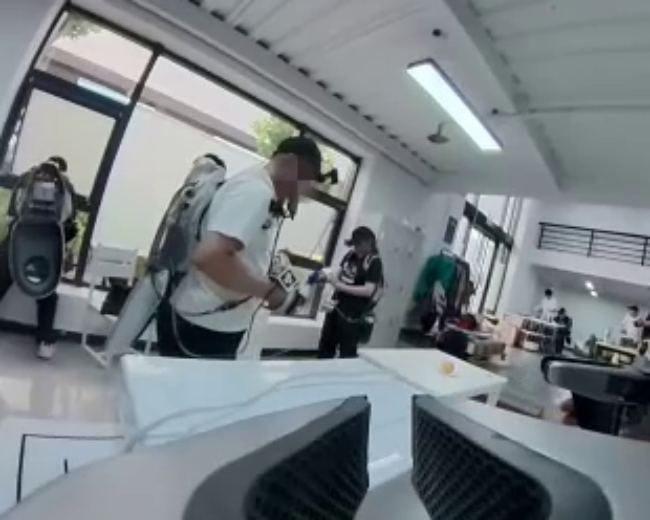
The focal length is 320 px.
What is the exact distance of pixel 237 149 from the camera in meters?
3.24

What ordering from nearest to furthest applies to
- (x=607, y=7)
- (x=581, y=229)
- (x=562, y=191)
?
1. (x=607, y=7)
2. (x=562, y=191)
3. (x=581, y=229)

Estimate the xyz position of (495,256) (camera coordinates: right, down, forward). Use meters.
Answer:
(2.595, -0.026, 4.375)

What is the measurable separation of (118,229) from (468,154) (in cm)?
385.0

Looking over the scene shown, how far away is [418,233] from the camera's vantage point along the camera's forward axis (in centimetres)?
401.1

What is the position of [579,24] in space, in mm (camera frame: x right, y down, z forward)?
(1387, -1355, 1147)

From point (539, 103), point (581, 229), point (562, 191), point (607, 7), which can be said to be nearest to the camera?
point (607, 7)

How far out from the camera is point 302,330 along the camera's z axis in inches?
155.05

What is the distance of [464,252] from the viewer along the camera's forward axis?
4.53 meters

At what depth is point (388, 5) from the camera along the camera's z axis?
1.69 meters

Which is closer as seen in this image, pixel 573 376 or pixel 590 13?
pixel 573 376

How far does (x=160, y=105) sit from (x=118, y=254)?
1391 millimetres

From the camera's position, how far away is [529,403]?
9.800 feet

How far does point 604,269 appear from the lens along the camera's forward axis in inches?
138.60

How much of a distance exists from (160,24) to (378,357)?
3.18 metres

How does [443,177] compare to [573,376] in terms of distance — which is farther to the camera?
[443,177]

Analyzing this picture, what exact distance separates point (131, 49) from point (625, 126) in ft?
14.17

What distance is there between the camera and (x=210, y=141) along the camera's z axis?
120.58 inches

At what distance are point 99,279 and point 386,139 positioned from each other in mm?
3414

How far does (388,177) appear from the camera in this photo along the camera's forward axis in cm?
414.4

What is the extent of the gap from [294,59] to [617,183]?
3.63 metres

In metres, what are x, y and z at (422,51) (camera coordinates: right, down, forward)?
(0.683, -1.580, 2.016)

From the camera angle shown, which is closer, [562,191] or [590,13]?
[590,13]
